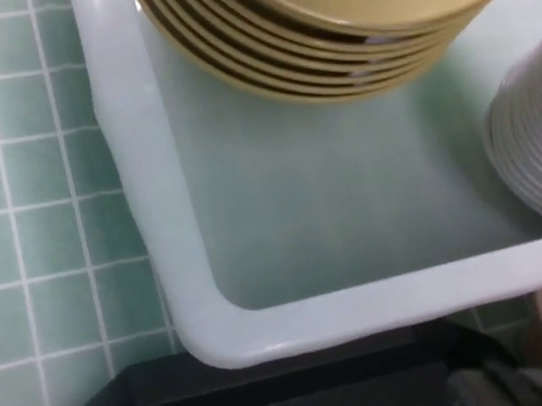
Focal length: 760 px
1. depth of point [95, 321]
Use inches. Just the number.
17.7
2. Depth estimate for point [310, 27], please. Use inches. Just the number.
14.4
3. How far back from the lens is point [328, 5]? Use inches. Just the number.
13.9
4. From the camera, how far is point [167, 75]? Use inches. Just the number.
20.4
